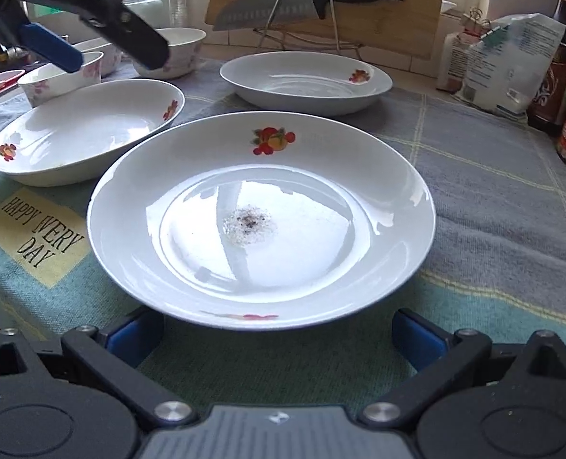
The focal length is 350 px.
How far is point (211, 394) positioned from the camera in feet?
0.405

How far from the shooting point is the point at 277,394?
0.410 feet

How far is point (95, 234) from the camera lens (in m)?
0.148

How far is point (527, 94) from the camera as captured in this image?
33.9 centimetres

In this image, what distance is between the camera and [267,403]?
12.2 centimetres

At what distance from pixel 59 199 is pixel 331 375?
0.216 m

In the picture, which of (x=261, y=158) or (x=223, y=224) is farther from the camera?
(x=261, y=158)

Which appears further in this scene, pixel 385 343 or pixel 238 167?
pixel 238 167

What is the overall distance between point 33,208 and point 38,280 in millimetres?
79

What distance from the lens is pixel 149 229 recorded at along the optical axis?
0.606 feet

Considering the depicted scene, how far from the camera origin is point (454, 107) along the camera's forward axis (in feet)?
1.251

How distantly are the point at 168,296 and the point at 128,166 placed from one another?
103 millimetres

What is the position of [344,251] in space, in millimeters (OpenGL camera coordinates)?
(31, -11, -179)

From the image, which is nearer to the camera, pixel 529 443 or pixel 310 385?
pixel 529 443

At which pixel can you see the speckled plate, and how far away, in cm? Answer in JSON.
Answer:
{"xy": [262, 214], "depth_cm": 20.2}

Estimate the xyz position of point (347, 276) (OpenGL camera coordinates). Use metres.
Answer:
(0.030, -0.022, -0.161)

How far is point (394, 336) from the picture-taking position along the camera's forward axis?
13.7 centimetres

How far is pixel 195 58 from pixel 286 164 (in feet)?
0.886
